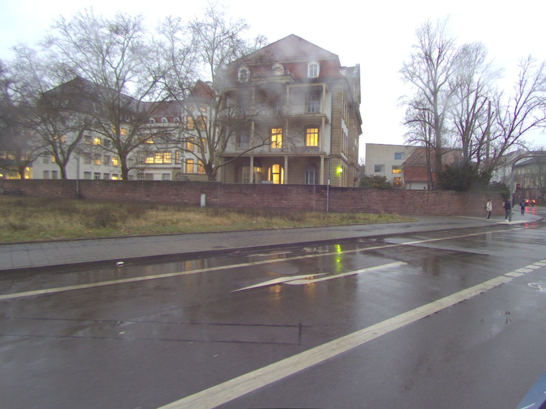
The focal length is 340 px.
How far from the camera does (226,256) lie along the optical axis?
8919mm

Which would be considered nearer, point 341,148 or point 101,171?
point 341,148

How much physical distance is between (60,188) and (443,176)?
43.0 m

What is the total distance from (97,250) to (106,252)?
0.96 feet

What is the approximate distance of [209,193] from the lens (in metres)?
32.9

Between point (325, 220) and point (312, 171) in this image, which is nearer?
point (325, 220)

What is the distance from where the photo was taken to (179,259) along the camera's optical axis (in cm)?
867

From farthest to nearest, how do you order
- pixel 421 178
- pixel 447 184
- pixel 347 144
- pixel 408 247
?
1. pixel 421 178
2. pixel 347 144
3. pixel 447 184
4. pixel 408 247

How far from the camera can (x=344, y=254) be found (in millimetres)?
9357

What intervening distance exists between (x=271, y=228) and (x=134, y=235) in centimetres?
542

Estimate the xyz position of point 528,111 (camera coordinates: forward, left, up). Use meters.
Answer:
(30.27, -23.65, 8.30)

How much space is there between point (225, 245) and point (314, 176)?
112 ft

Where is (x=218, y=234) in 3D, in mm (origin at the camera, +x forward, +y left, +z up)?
(12021, 1904, -1017)

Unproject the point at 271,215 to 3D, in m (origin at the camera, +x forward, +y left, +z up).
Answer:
(19.72, 0.04, -0.61)

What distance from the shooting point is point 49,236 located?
32.0ft

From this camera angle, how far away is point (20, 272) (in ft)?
22.5

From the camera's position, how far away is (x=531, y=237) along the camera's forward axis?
14.2m

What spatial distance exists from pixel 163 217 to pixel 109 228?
319cm

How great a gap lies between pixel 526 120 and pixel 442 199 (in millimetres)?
10880

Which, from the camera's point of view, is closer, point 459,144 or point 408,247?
point 408,247

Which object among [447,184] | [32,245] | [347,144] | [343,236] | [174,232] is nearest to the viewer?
[32,245]

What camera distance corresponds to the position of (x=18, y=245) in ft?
29.1

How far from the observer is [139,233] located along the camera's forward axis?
437 inches
